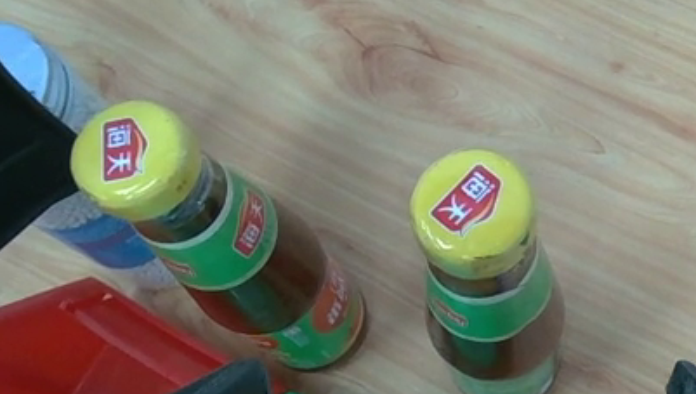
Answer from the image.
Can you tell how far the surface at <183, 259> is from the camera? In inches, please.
9.9 in

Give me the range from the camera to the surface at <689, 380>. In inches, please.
4.8 in

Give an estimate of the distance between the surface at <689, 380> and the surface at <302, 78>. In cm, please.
35.6 cm

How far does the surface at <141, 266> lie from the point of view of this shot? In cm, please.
38.7 cm

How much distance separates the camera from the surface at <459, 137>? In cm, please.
41.3 cm

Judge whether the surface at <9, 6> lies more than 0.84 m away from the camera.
no

